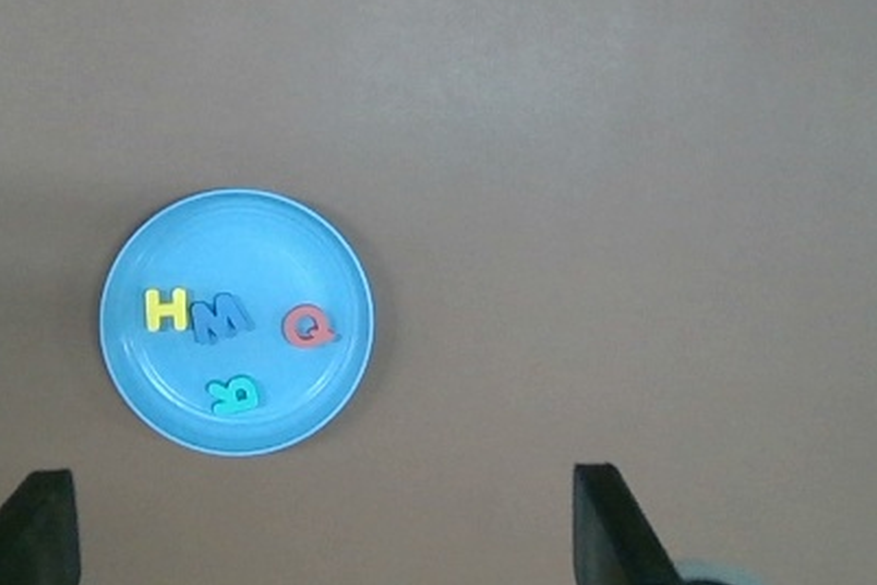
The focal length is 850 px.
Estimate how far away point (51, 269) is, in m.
0.625
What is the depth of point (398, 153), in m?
0.637
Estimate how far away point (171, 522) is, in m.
0.643
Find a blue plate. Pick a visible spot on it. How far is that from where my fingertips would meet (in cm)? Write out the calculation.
Where the fingertips would meet: pixel (326, 477), depth ≈ 16.4 cm
Blue plate: pixel (149, 378), depth ≈ 62.5 cm
Forward = object depth - fingertip depth = 62.5 - 16.4 = 46.1 cm
Right of the fingertips ≈ -16.2 cm
Down from the fingertips ≈ 9.5 cm
Straight-line distance = √(forward² + right² + down²) = √(46.1² + (-16.2)² + 9.5²) = 49.8 cm
